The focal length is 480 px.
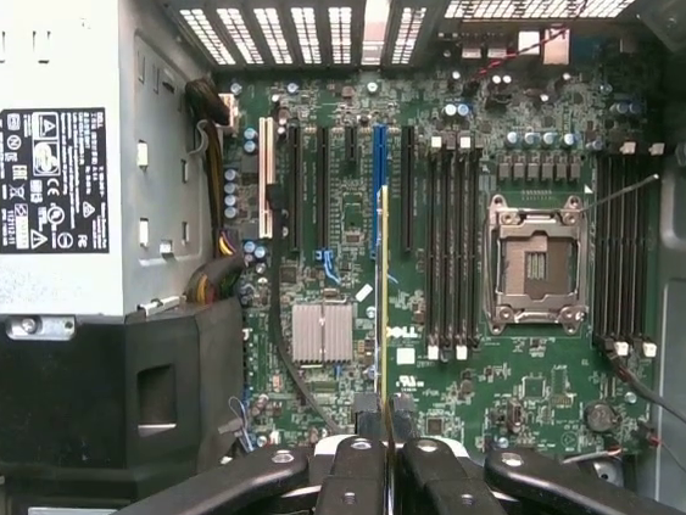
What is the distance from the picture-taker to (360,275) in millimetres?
357

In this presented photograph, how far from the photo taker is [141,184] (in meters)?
0.235

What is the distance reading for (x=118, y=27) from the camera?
0.690ft

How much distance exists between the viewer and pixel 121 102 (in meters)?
0.213

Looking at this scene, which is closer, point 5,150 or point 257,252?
point 5,150

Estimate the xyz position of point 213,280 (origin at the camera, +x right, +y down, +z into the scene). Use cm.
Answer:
(-7.8, 1.4, 28.9)

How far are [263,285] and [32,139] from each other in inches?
7.18

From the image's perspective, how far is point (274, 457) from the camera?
0.329 ft

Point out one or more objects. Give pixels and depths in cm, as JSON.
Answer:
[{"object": "motherboard", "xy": [529, 374], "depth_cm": 35.7}]

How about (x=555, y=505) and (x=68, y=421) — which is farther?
(x=68, y=421)

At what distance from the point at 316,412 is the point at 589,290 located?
222 mm

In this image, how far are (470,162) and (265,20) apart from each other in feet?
0.559

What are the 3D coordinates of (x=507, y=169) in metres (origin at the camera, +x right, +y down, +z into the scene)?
(0.119, -0.063, 0.346)

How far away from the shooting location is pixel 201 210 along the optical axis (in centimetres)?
33.1

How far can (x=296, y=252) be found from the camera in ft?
1.169

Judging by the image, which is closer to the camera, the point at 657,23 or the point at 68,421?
the point at 68,421

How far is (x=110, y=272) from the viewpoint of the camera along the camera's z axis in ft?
0.700

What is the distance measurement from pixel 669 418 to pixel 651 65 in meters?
0.256
